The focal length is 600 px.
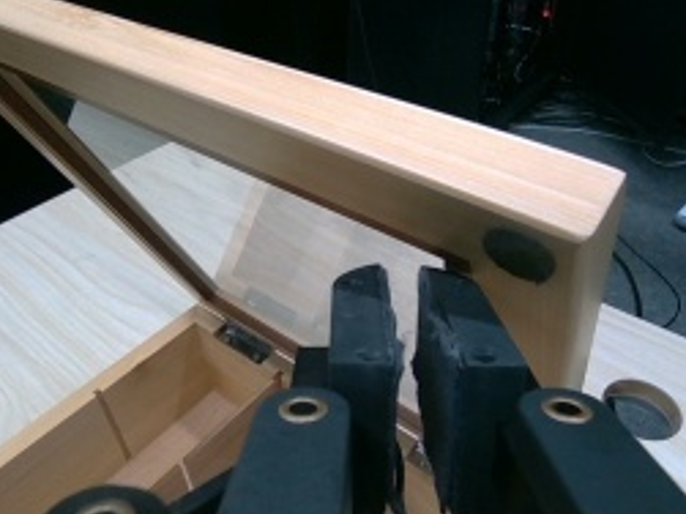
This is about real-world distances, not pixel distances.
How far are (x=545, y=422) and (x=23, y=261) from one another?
0.55 m

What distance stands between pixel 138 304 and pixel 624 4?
6.147 feet

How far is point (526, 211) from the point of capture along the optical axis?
0.264 ft

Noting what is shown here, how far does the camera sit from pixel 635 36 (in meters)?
1.83

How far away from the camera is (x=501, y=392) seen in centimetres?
7.3

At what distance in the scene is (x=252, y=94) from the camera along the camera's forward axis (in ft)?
0.34

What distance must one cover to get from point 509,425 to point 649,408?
1.288 ft

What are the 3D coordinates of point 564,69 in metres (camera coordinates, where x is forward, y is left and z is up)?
(2.096, -0.779, 0.657)

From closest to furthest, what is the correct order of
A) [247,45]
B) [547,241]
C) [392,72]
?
1. [547,241]
2. [247,45]
3. [392,72]

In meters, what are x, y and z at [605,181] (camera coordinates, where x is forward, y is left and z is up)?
(0.081, -0.036, 0.010)

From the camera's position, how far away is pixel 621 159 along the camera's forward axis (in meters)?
1.79

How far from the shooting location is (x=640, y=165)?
176.5 cm

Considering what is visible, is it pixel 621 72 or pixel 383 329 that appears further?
pixel 621 72

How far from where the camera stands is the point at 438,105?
1.78m

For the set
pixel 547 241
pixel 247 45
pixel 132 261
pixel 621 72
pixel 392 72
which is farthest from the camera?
pixel 621 72

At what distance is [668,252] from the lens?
4.734 feet

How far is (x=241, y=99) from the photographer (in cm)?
10.3

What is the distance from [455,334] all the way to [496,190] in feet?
0.07

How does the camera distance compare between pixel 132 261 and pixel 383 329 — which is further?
pixel 132 261

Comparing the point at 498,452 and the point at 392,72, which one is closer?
the point at 498,452

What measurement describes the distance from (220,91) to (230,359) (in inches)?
10.46

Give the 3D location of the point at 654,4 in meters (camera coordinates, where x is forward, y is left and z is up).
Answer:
(1.743, -0.913, 0.740)

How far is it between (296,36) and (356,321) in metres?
1.62
